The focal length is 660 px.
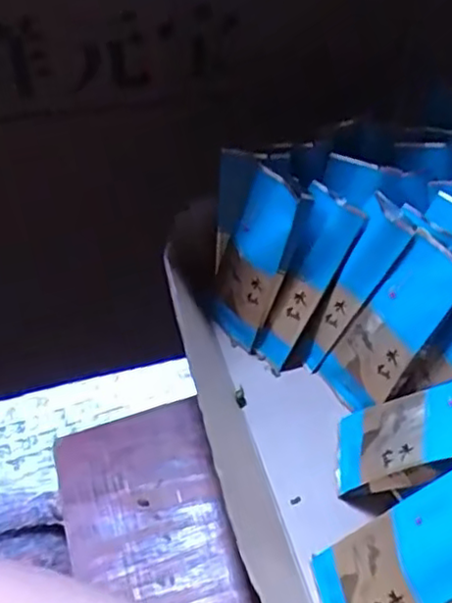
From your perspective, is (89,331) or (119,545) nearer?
(119,545)

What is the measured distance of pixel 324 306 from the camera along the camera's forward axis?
46.1 cm

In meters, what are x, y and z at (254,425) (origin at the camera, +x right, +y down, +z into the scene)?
(0.020, 0.084, 0.460)

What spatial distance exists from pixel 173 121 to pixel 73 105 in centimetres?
8.1

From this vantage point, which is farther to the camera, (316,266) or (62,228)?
(62,228)

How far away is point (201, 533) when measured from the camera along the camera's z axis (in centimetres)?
41.5

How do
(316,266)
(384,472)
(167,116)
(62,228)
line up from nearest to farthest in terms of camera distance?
1. (384,472)
2. (316,266)
3. (167,116)
4. (62,228)

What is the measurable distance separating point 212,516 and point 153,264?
0.314 meters

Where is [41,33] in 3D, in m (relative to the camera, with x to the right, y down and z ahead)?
(-0.126, -0.183, 0.443)

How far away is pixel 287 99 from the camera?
0.543 m

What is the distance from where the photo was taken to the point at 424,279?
418 mm

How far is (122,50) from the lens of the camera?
1.567 ft

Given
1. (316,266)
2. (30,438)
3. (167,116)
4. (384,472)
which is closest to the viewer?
(384,472)

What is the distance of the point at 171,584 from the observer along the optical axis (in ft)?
1.303

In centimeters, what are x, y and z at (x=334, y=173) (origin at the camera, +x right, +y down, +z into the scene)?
(7.8, -9.2, 46.4)

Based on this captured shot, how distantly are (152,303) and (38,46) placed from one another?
33.1 cm

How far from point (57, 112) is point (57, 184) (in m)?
0.064

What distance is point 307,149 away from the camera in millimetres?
465

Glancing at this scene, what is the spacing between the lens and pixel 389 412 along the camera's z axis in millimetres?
424

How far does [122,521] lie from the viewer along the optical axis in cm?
42.3

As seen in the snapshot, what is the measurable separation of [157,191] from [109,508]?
0.889 ft

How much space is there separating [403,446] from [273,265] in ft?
0.477

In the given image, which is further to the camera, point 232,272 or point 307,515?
point 232,272
